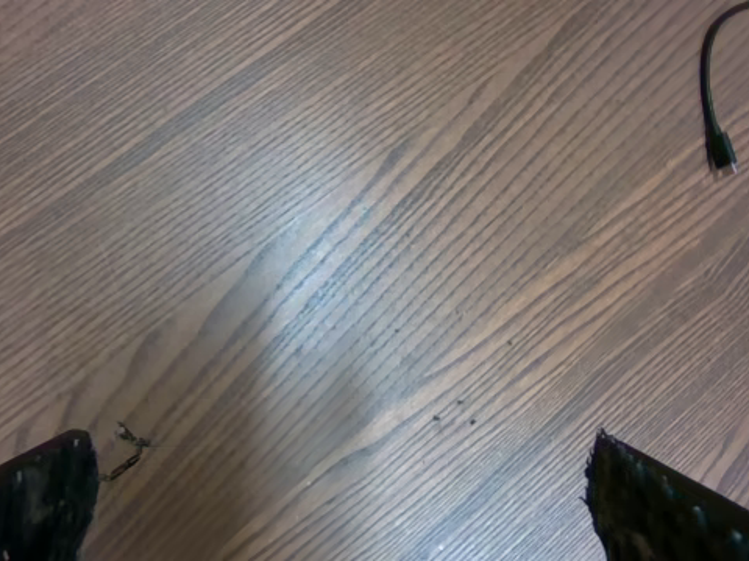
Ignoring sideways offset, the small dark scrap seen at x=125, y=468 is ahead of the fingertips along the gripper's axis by 132 millimeters.
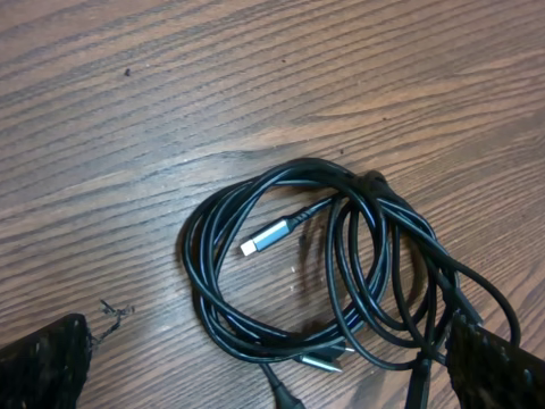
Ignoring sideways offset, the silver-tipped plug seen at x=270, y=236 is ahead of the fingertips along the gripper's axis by 100 millimeters.
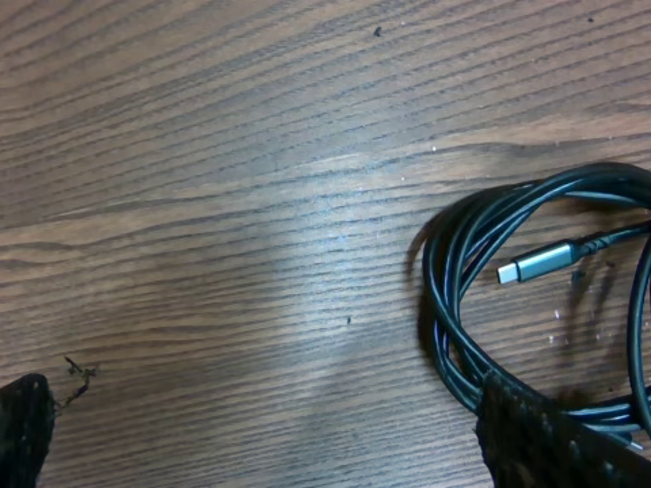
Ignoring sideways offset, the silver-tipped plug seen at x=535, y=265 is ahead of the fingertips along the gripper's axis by 80 millimeters.
